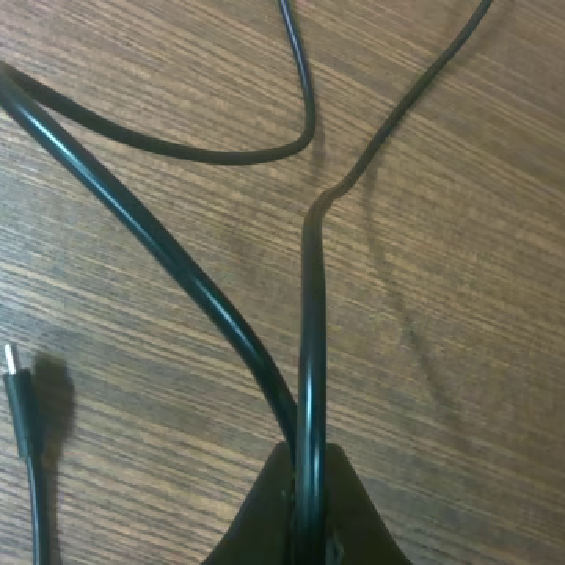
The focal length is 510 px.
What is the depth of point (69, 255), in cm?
13.9
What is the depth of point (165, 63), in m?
0.160
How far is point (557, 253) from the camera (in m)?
0.176
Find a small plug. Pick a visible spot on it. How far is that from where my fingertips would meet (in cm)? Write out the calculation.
Where the fingertips would meet: at (309, 467), depth: about 9.5 cm
Small plug: at (21, 391), depth: about 12.6 cm
Ahead = object depth - fingertip depth = 12.6 - 9.5 = 3.1 cm
Right of the fingertips: about -7.2 cm
Down from the fingertips: about -0.7 cm
Distance = sqrt(ahead^2 + right^2 + down^2) = sqrt(3.1^2 + (-7.2)^2 + (-0.7)^2) = 7.9 cm
